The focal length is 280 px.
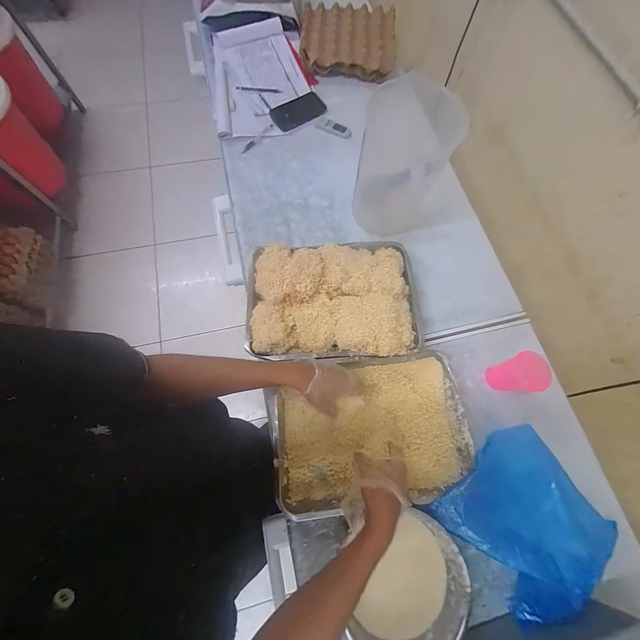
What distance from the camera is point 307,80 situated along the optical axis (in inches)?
38.78

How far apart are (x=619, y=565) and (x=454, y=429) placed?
1.224ft

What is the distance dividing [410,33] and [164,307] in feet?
6.071

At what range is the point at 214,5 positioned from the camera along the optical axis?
0.925 m

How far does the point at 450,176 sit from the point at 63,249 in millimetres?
2086

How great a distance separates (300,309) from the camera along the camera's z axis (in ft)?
2.007

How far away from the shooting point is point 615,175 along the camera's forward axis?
0.660 meters

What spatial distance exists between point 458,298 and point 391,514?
53.1 cm

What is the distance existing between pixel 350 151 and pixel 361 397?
2.322ft

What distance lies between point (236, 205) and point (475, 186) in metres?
0.991

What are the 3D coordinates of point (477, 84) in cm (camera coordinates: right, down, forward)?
(57.6, -86.0, 102.5)

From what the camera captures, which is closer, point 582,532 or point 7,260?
point 582,532

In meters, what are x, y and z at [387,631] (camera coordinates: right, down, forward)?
(0.112, 0.518, 0.467)

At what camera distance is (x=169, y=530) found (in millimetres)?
412

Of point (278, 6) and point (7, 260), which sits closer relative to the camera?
point (278, 6)

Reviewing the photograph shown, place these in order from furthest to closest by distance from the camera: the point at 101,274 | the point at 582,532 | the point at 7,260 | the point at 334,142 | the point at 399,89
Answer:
the point at 101,274, the point at 7,260, the point at 334,142, the point at 399,89, the point at 582,532

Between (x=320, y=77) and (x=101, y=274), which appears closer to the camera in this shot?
(x=320, y=77)

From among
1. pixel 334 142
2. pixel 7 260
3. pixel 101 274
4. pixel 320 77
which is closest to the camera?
pixel 334 142

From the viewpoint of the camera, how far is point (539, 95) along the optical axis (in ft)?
3.016

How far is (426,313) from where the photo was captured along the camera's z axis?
691mm

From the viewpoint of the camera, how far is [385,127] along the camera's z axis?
0.641 m

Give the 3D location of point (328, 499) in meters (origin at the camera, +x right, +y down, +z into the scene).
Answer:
(0.016, 0.346, 0.543)

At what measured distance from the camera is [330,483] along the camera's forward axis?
55.4 centimetres
